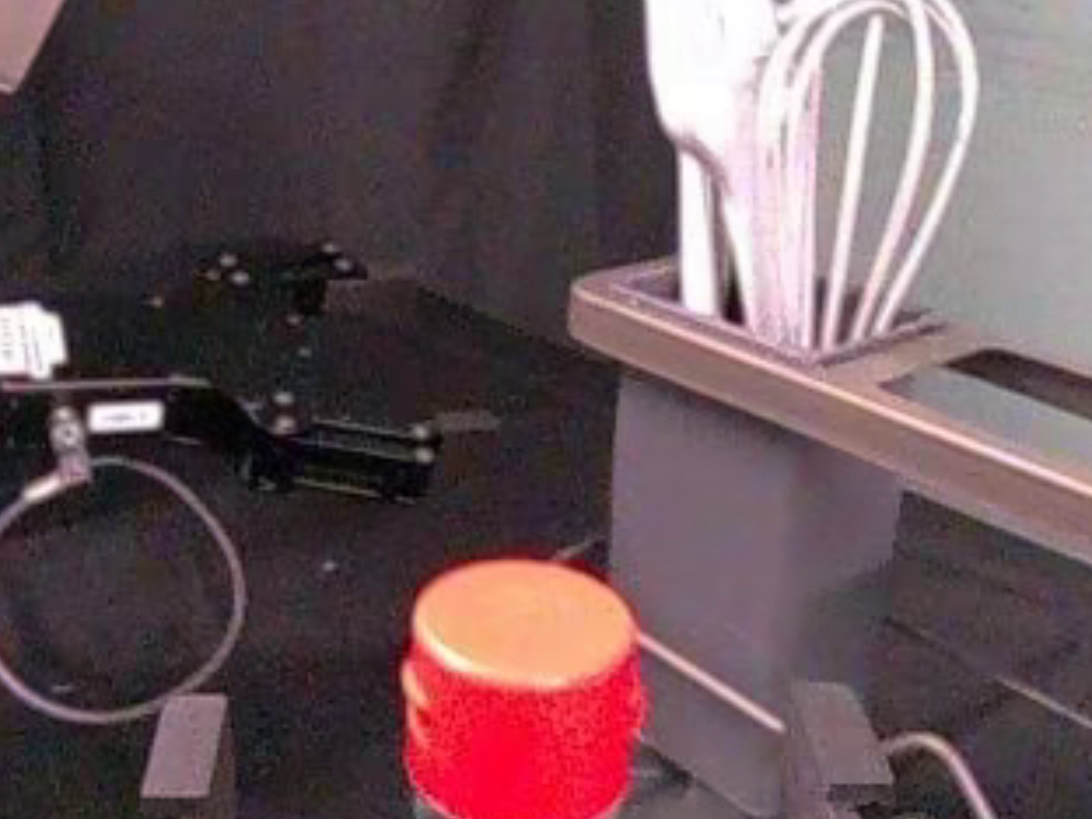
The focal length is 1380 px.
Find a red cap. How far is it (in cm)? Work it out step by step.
Position in the image: (523, 698)
Edges: (400, 700), (645, 700)
Size in pixels = 645 − 400 = 245 px
Real size ≈ 3.1 cm
Depth = focal length × real size ÷ size in pixels = 1380 × 3.1 ÷ 245 = 17.5 cm
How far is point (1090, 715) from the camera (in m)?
0.43
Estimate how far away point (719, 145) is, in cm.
31.8
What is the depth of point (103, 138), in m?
0.86
